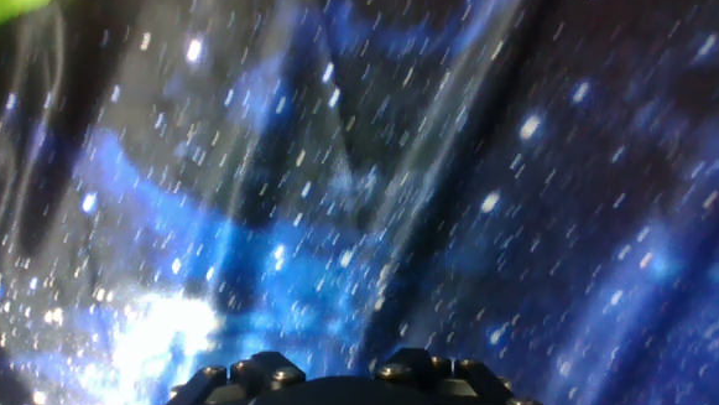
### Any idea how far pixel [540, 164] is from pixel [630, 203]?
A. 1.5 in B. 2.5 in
B

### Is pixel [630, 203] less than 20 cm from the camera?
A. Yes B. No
B

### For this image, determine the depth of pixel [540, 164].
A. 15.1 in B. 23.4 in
A

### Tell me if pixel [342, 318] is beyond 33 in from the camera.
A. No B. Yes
A

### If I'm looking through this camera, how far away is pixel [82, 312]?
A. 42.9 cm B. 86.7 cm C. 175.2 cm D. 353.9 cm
A

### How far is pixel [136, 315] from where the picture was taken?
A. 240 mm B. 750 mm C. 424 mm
C

